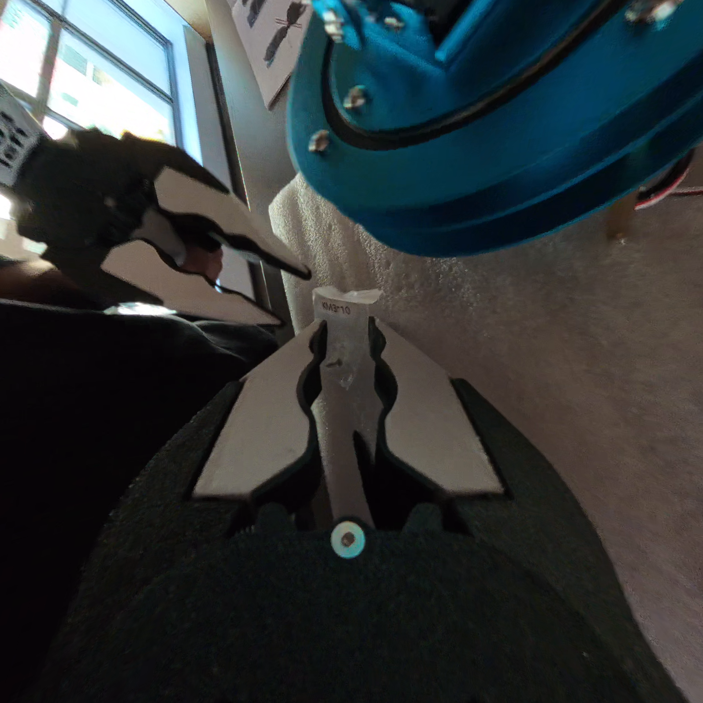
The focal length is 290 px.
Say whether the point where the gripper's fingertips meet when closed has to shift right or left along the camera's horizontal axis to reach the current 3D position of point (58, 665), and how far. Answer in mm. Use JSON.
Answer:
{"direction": "left", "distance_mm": 40}

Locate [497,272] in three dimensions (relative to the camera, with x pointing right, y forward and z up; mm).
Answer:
(60, 121, 33)

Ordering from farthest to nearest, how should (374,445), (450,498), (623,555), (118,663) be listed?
(374,445), (623,555), (450,498), (118,663)

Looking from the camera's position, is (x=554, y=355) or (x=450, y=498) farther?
(x=554, y=355)

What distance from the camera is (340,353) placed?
0.518 ft

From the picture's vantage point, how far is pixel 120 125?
7.677 ft

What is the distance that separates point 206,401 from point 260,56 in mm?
335

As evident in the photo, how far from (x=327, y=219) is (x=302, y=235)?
0.023 m

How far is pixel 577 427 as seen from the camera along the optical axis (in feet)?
0.321

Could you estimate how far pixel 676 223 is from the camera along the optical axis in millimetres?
90

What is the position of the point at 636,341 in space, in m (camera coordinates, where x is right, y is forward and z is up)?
(0.089, 0.092, 0.003)

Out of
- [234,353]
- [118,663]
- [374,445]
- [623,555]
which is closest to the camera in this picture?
[118,663]

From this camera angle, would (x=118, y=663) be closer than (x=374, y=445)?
Yes

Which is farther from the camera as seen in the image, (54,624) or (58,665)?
(54,624)

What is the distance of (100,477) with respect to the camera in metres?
0.179

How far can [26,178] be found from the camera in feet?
0.529

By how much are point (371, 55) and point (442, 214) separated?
5.1 centimetres

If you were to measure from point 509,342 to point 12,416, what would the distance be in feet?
0.863

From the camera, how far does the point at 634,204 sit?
3.34 inches

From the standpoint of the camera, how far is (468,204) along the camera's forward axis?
0.219 ft

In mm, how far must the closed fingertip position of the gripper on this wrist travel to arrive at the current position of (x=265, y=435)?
87

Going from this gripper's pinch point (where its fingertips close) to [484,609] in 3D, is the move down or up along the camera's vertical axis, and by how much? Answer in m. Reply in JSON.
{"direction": "down", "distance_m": 0.053}

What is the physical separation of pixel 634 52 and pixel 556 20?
0.056 feet

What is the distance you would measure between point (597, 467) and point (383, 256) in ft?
0.410

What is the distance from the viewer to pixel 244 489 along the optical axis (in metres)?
0.063

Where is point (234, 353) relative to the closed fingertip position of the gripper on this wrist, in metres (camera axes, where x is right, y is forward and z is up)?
(-0.099, 0.099, -0.017)

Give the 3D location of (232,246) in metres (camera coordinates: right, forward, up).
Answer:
(-0.069, 0.172, 0.061)
